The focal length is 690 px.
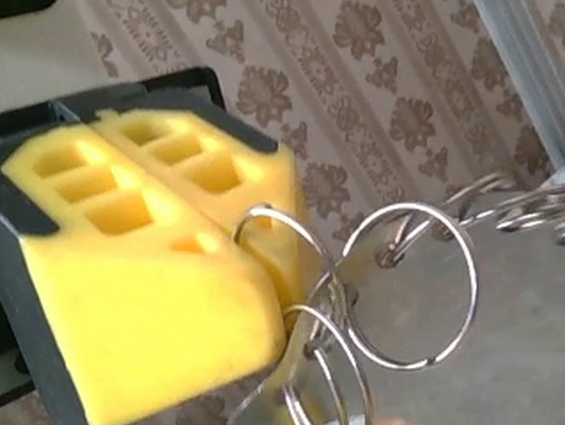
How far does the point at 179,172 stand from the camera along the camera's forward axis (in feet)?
0.407

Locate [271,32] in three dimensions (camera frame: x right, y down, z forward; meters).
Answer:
(-0.011, -0.205, 0.797)

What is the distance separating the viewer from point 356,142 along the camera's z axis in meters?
0.850

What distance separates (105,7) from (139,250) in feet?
2.263

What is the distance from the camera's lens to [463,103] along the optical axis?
88.7 centimetres

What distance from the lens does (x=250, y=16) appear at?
0.786 m

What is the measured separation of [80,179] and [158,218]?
1.8 cm

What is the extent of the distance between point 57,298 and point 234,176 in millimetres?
38

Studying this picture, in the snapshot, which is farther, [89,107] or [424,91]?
[424,91]

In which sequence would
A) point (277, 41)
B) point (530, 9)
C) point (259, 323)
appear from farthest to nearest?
1. point (530, 9)
2. point (277, 41)
3. point (259, 323)

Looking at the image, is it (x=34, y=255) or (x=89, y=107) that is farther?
(x=89, y=107)

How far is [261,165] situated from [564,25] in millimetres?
807

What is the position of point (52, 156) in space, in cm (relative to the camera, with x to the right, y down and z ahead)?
(-4.2, -1.0, 13.1)

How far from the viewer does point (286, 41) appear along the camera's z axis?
0.803 metres

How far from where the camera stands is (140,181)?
0.120m

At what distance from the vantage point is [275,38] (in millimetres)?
798

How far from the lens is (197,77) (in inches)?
7.61

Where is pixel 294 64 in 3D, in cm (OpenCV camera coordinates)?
(1.6, -17.2, 81.0)

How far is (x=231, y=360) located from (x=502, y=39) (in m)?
0.862

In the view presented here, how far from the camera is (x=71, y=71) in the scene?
0.545 feet

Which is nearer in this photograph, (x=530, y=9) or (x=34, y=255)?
(x=34, y=255)

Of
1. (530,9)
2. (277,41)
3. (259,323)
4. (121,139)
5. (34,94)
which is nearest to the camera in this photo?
(259,323)

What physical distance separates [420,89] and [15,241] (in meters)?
0.802
